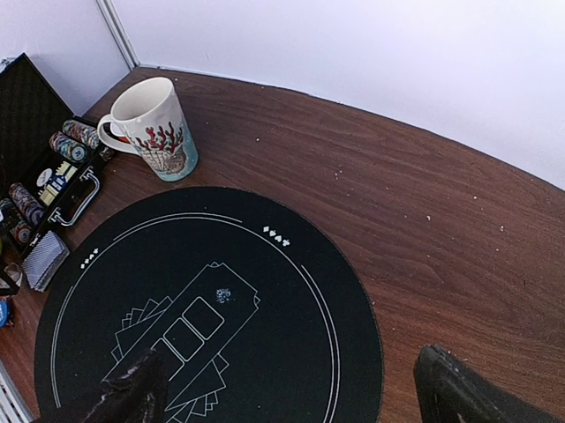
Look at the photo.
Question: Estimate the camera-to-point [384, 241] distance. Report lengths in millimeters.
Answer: Estimated at 351 millimetres.

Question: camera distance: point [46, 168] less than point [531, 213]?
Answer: no

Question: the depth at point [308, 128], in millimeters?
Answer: Point [308, 128] sits about 468 millimetres away.

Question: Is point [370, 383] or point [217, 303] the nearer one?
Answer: Should be point [370, 383].

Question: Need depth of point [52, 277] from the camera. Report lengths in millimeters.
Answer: Roughly 371 millimetres.

